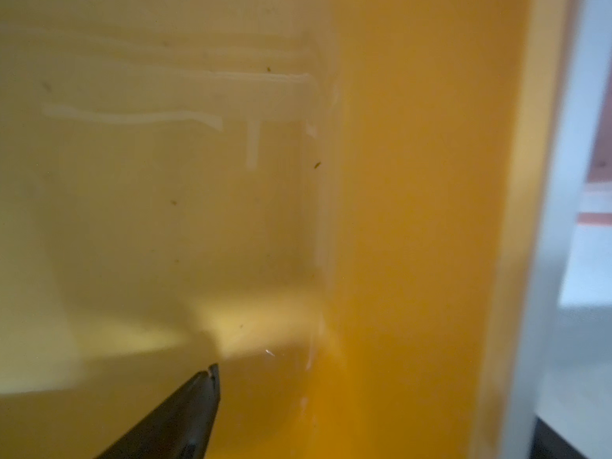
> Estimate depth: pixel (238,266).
10.0 centimeters
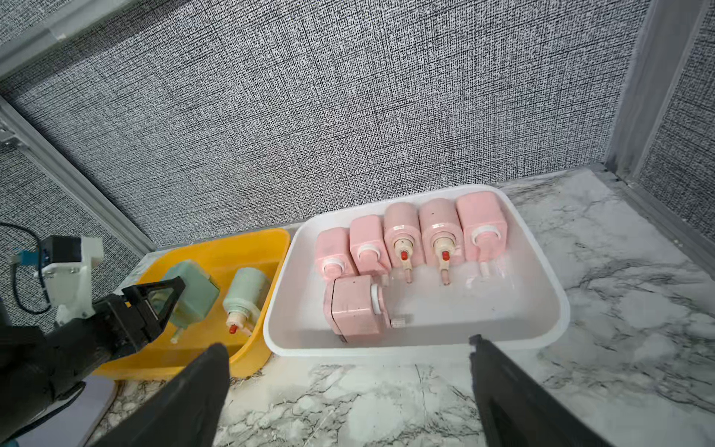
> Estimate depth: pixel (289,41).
43.4 centimeters
